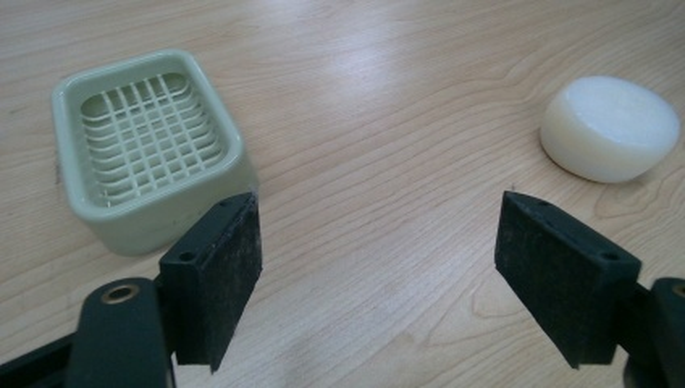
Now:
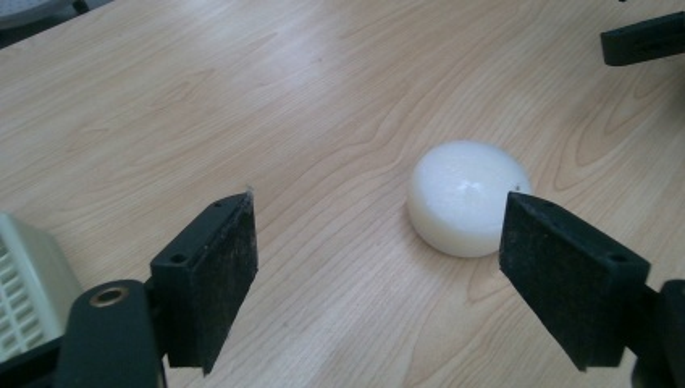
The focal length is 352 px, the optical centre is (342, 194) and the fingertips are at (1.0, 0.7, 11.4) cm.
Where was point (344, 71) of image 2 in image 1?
[477, 24]
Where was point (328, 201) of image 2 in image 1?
[460, 115]
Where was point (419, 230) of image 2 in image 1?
[550, 152]
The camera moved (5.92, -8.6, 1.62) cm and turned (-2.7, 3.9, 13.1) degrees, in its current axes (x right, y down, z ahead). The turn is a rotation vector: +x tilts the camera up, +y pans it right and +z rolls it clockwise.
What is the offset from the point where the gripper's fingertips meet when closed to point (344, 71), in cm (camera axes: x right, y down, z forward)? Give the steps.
In image 1: (477, 24)
Lens distortion: small
Without the rotation = (477, 24) rotated by (2.7, -3.9, -13.1) degrees = (410, -17)
Disparity in y = -17 - 71 = -88 px
Pixels from centre = -17 - 194 = -211 px
Depth = (focal length * move down - pixels from centre * move ahead) / disparity = (352 * (-8.6) - (-211) * 1.62) / (-88) = (-3027.2 - (-341.82)) / (-88) = -2685.38 / (-88) = 30.5 cm
Right of the camera = (x - centre x) * depth / focal length = (344 - 342) * 30.5 / 352 = 0.2 cm
Down from the camera = (y - centre y) * depth / focal length = (71 - 194) * 30.5 / 352 = -10.7 cm
Offset = (right, down, depth) - fingertips = (0.2, -10.7, 30.5) - (1.0, 0.7, 11.4) = (-0.8, -11.4, 19.1) cm
If I closed now, would that point be between the fingertips? no
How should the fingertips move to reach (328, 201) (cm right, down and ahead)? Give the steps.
In image 1: (460, 115)
Lens distortion: small
Without the rotation = (460, 115) rotated by (2.7, -3.9, -13.1) degrees = (413, 77)
Disparity in y = 77 - 201 = -124 px
Pixels from centre = 77 - 194 = -117 px
Depth = (focal length * move down - pixels from centre * move ahead) / disparity = (352 * (-8.6) - (-117) * 1.62) / (-124) = (-3027.2 - (-189.54)) / (-124) = -2837.66 / (-124) = 22.9 cm
Right of the camera = (x - centre x) * depth / focal length = (328 - 342) * 22.9 / 352 = -0.9 cm
Down from the camera = (y - centre y) * depth / focal length = (201 - 194) * 22.9 / 352 = 0.5 cm
Offset = (right, down, depth) - fingertips = (-0.9, 0.5, 22.9) - (1.0, 0.7, 11.4) = (-1.9, -0.2, 11.5) cm
If I closed now, would that point be between the fingertips? no
